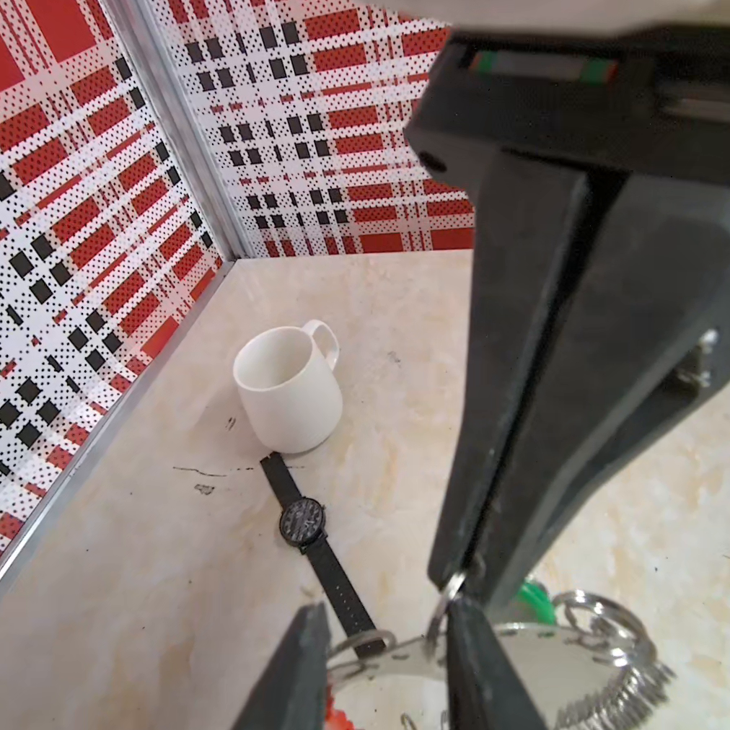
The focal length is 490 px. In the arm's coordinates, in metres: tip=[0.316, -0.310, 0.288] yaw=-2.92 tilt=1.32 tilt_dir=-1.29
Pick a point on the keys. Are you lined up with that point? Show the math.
Keys: at (536, 596)
Where the gripper would land if it went straight down: below the picture
Offset right in the picture ≈ 0.031 m
Offset up in the picture ≈ 0.010 m
Picture right, in the arm's axes = (cos(yaw), sin(yaw)) = (cos(-2.92), sin(-2.92)) = (-0.976, -0.220)
Picture up, in the arm's axes = (-sin(yaw), cos(yaw)) = (0.220, -0.976)
Move = offset right × picture right + offset up × picture up = 0.031 × (-0.976, -0.220) + 0.010 × (0.220, -0.976) = (-0.028, -0.017) m
Goal = tip + move = (0.316, -0.310) + (-0.028, -0.017) = (0.288, -0.327) m
Distance to move = √((-0.028)² + (-0.017)²) = 0.033 m
Lined up (within 0.02 m)? 0.033 ≥ 0.02, so no
